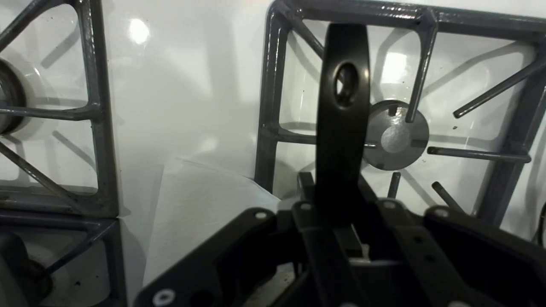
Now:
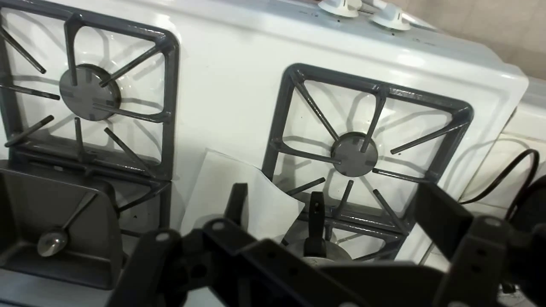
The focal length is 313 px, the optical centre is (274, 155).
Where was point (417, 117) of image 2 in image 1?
[476, 66]
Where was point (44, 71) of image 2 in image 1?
out of view
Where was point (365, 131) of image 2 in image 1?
[402, 96]
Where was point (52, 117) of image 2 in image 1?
out of view
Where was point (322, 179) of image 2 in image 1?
hidden
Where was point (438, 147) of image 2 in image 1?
[515, 104]
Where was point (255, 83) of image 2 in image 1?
[226, 39]
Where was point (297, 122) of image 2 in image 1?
[297, 99]
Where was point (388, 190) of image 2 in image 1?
[448, 185]
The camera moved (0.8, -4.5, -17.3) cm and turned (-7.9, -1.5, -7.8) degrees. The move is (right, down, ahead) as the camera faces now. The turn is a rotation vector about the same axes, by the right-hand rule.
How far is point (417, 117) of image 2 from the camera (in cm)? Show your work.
In image 1: (476, 66)
Lens distortion: small
With the camera's turn undone = (476, 66) rotated by (7.9, 1.5, 7.8) degrees = (511, 47)
Disparity in x = 511 - 417 = 94 px
Pixels from centre = 511 - 274 = 237 px
Depth = (focal length · move right - pixels from centre · move ahead) / disparity = (313 · 0.8 - 237 · (-17.3)) / 94 = (250.4 - (-4100.1)) / 94 = 4350.5 / 94 = 46.3 cm
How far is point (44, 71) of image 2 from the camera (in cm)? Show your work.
In image 1: out of view, so can't triangulate
Estimated depth ≈ 46.2 cm
